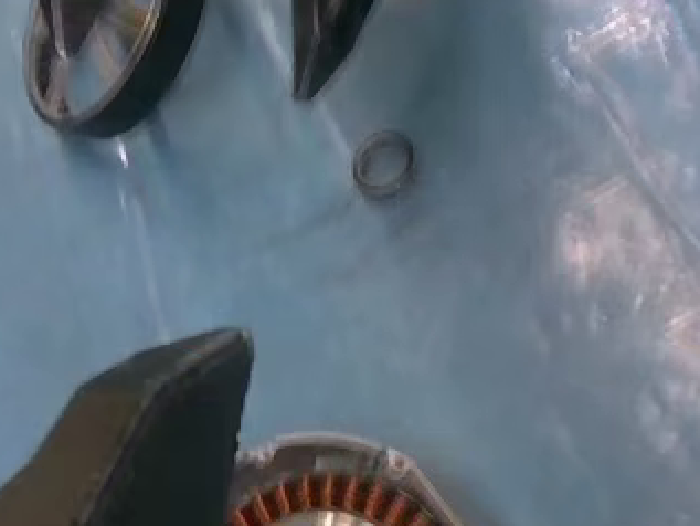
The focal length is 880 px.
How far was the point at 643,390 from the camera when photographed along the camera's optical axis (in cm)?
19.9

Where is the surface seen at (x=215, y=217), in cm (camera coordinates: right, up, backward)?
(-4.4, 1.5, -29.5)

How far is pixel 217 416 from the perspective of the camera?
94 mm

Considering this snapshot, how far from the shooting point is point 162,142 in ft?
1.045

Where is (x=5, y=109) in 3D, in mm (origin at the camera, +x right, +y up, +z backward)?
(-138, 62, -369)

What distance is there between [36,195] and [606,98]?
0.218 metres

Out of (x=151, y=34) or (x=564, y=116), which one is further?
(x=151, y=34)

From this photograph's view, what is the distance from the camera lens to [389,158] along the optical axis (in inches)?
10.39

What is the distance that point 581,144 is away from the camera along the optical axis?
23.2 cm

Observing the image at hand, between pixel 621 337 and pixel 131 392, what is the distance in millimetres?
153

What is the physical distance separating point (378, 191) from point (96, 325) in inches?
4.48

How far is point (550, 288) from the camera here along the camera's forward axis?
0.221 metres

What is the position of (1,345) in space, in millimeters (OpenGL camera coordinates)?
(-124, -30, -326)

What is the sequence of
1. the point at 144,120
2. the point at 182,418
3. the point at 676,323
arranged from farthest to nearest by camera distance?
the point at 144,120 → the point at 676,323 → the point at 182,418

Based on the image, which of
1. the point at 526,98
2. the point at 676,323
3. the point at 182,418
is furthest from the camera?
the point at 526,98

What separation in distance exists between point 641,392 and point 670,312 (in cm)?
2.1

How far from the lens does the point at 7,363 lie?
321 mm

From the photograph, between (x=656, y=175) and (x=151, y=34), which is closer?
(x=656, y=175)

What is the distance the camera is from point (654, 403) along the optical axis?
0.197 meters

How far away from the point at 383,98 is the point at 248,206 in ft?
0.185

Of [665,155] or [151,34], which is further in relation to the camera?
[151,34]

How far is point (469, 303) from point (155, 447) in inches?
6.43

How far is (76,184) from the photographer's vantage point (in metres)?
0.334
